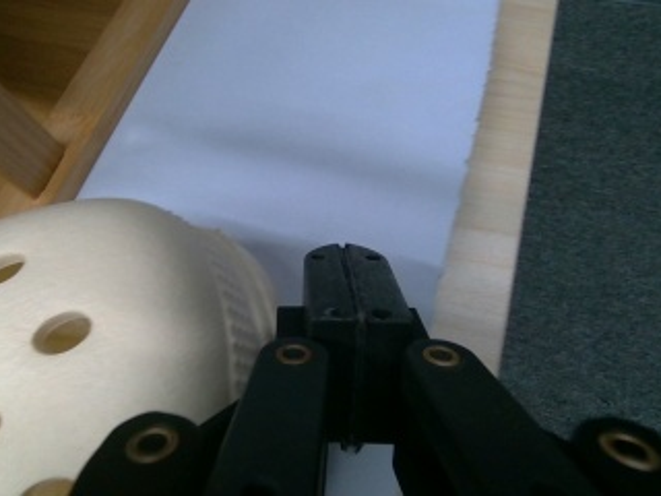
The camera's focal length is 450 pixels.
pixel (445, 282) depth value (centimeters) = 17.0
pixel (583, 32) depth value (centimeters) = 129.3
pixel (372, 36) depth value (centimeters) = 17.5
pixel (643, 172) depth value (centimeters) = 113.2
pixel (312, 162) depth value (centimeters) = 15.6
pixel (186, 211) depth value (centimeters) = 15.1
